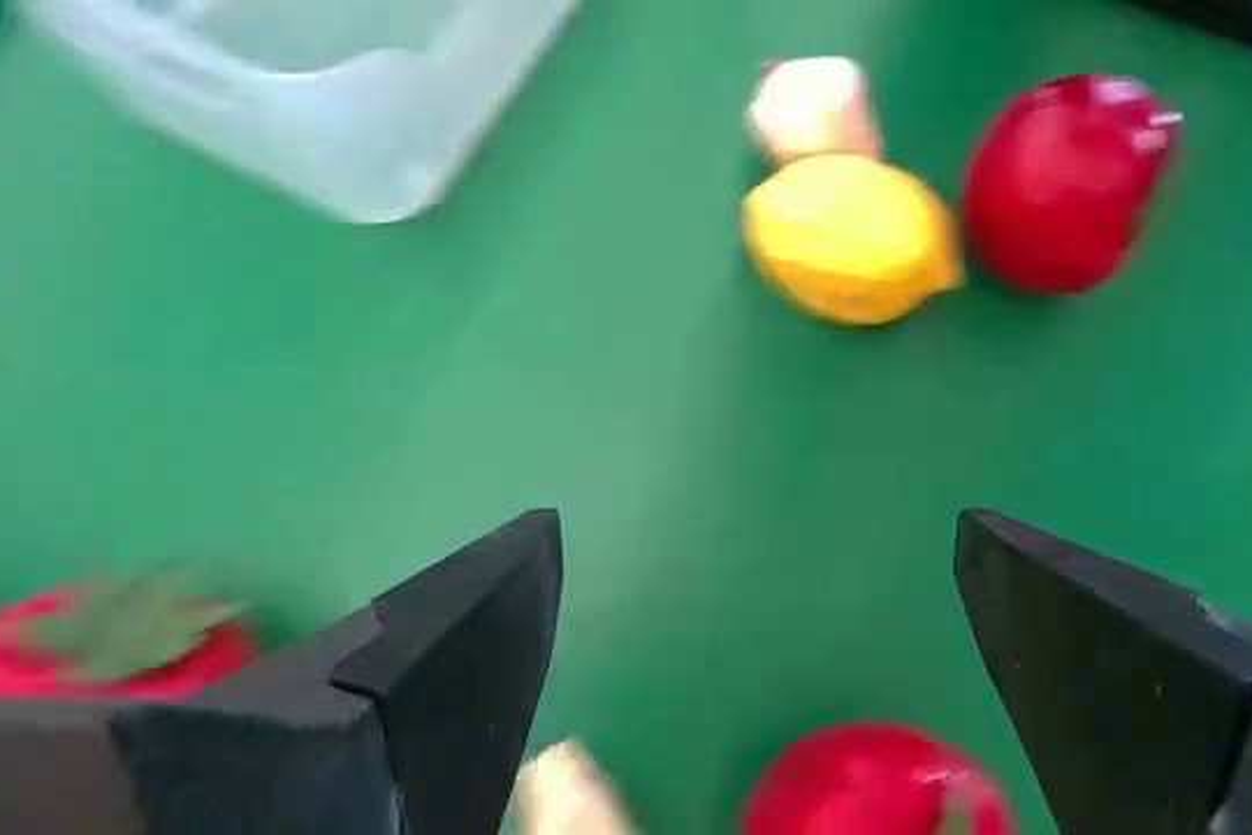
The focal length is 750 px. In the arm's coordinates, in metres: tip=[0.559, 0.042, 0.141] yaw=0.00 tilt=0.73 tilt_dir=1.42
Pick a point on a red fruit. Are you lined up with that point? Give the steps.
Red fruit: at (1081, 140)
Spot straight below the gripper: (673, 642)
Offset right in the picture ≈ 0.117 m
Offset up in the picture ≈ 0.141 m
Picture right, in the arm's axes = (cos(yaw), sin(yaw)) = (cos(0.00), sin(0.00)) = (1.000, 0.000)
Picture up, in the arm's axes = (-sin(yaw), cos(yaw)) = (0.000, 1.000)
Move = offset right * picture right + offset up * picture up = 0.117 * (1.000, 0.000) + 0.141 * (0.000, 1.000) = (0.117, 0.141) m
New position = tip + move = (0.559, 0.042) + (0.117, 0.141) = (0.676, 0.183) m
Distance to move = sqrt(0.117^2 + 0.141^2) = 0.183 m
Lined up (within 0.02 m)? 0.183 >= 0.02, so no
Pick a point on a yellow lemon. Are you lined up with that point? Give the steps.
Yellow lemon: at (849, 223)
Spot straight below the gripper: (673, 642)
Offset right in the picture ≈ 0.050 m
Offset up in the picture ≈ 0.122 m
Picture right, in the arm's axes = (cos(yaw), sin(yaw)) = (cos(0.00), sin(0.00)) = (1.000, 0.000)
Picture up, in the arm's axes = (-sin(yaw), cos(yaw)) = (0.000, 1.000)
Move = offset right * picture right + offset up * picture up = 0.050 * (1.000, 0.000) + 0.122 * (0.000, 1.000) = (0.050, 0.122) m
New position = tip + move = (0.559, 0.042) + (0.050, 0.122) = (0.609, 0.164) m
Distance to move = sqrt(0.050^2 + 0.122^2) = 0.132 m
Lined up (within 0.02 m)? 0.132 >= 0.02, so no
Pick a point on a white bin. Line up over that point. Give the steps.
White bin: at (344, 93)
Spot straight below the gripper: (673, 642)
Offset right in the picture ≈ -0.094 m
Offset up in the picture ≈ 0.128 m
Picture right, in the arm's axes = (cos(yaw), sin(yaw)) = (cos(0.00), sin(0.00)) = (1.000, 0.000)
Picture up, in the arm's axes = (-sin(yaw), cos(yaw)) = (0.000, 1.000)
Move = offset right * picture right + offset up * picture up = -0.094 * (1.000, 0.000) + 0.128 * (0.000, 1.000) = (-0.094, 0.128) m
New position = tip + move = (0.559, 0.042) + (-0.094, 0.128) = (0.465, 0.170) m
Distance to move = sqrt((-0.094)^2 + 0.128^2) = 0.159 m
Lined up already (within 0.02 m)? 0.159 >= 0.02, so no
